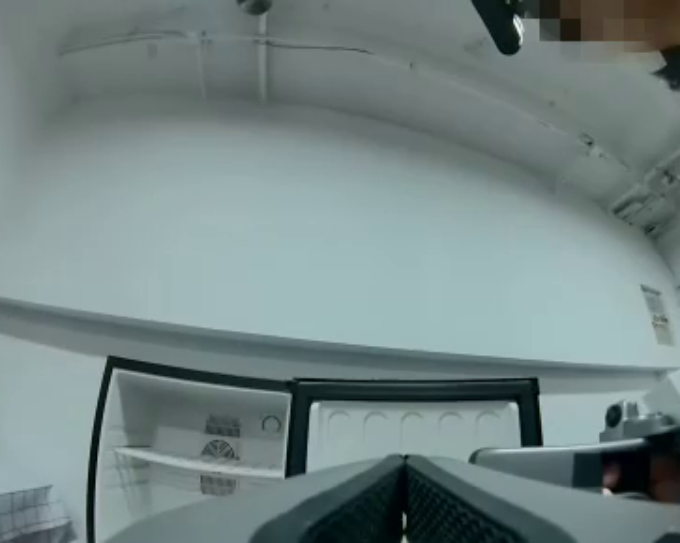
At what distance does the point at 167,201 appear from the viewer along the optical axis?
1411 mm

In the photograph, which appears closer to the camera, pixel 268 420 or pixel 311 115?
pixel 268 420

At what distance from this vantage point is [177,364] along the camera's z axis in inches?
43.40

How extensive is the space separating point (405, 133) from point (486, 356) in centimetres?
163.2

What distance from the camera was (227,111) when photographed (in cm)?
183.0

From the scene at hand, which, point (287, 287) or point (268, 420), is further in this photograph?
point (287, 287)

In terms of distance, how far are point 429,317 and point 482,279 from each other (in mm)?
421

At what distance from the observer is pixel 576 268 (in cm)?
159.6

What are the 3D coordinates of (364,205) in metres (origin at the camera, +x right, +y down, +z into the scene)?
(0.126, -0.364, 1.545)

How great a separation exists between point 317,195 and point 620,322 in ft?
7.478

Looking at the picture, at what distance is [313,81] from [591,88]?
1.992 metres

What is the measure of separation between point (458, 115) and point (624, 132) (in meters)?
1.506

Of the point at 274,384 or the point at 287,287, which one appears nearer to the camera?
the point at 274,384

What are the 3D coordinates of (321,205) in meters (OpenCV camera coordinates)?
(-0.101, -0.348, 1.505)

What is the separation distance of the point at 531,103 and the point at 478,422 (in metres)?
2.327

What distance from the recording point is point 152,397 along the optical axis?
1.999 feet

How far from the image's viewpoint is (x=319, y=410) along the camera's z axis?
16.93 inches

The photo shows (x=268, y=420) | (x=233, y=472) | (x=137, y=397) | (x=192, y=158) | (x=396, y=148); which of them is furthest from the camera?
(x=396, y=148)

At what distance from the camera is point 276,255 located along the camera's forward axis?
132.4 cm

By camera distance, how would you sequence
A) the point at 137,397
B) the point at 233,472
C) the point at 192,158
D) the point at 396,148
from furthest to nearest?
1. the point at 396,148
2. the point at 192,158
3. the point at 137,397
4. the point at 233,472

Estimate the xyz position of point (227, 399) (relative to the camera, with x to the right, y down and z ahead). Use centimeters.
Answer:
(-26.1, 27.7, 59.0)

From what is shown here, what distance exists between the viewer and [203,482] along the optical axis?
560 mm

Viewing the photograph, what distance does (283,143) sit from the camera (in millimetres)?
1720
